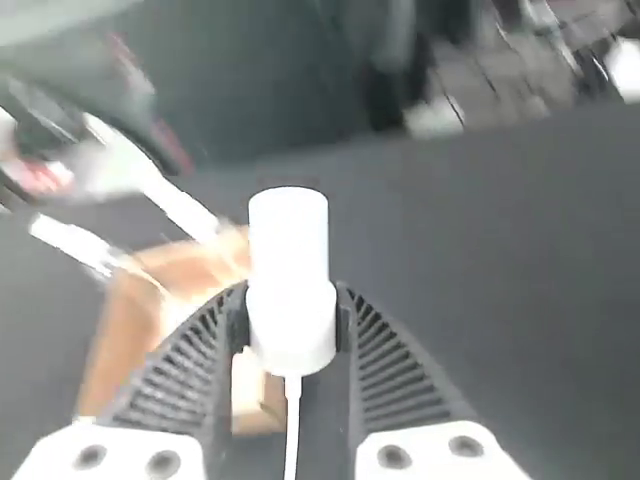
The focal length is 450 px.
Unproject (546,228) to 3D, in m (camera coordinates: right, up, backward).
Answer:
(0.178, 0.010, -0.368)

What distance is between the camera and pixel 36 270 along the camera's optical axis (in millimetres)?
591

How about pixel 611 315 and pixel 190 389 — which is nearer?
pixel 190 389

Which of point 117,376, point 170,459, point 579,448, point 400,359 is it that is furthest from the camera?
point 117,376

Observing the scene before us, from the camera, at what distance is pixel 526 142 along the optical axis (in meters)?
0.425

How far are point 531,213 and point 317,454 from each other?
25.8 cm

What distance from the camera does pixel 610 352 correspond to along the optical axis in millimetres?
301

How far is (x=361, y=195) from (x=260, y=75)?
0.891ft

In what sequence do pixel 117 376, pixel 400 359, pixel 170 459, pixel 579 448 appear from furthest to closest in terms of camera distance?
pixel 117 376
pixel 579 448
pixel 400 359
pixel 170 459

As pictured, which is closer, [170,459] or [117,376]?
[170,459]

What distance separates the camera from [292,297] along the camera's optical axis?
0.120 metres

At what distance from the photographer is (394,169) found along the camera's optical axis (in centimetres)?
46.6

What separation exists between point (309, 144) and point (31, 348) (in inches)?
17.97

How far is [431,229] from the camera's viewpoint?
16.06 inches

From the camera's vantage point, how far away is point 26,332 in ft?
1.733

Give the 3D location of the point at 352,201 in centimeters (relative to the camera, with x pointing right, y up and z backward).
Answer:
(2.5, 4.0, -46.0)

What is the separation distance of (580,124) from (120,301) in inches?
18.31

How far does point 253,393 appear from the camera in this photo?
1.135ft

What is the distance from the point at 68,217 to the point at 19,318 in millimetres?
155

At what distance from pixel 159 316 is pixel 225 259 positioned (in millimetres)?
89

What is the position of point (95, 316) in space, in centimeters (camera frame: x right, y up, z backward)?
(-25.7, -8.5, -50.2)

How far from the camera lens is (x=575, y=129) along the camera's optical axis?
1.356 feet

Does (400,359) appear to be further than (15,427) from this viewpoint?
No
